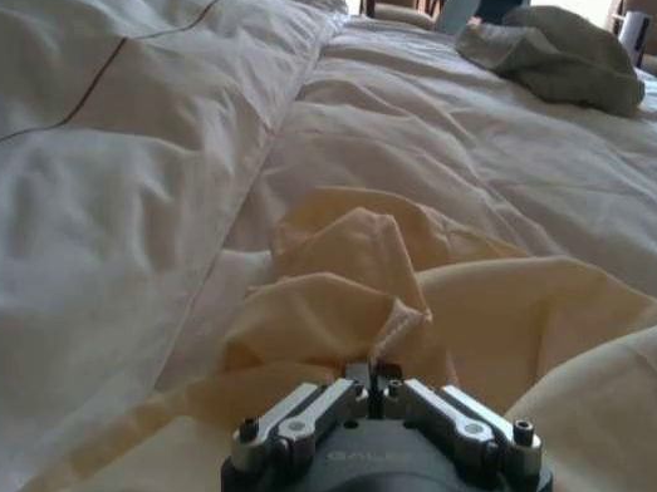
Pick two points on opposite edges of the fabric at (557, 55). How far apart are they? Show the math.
True size ≈ 38.5 cm
Endpoints: (501, 26), (641, 99)
Size in the image = √((641 - 501)² + (99 - 26)²) = 158 px
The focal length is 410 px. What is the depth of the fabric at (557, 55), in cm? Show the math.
Distance = focal length × true size / size in the image = 410 × 38.5 / 158 = 99.9 cm
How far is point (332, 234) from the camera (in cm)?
27.9
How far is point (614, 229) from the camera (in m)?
0.454
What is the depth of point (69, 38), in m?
0.441
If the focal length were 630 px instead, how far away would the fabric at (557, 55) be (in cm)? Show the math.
Distance = focal length × true size / size in the image = 630 × 38.5 / 158 = 153.5 cm
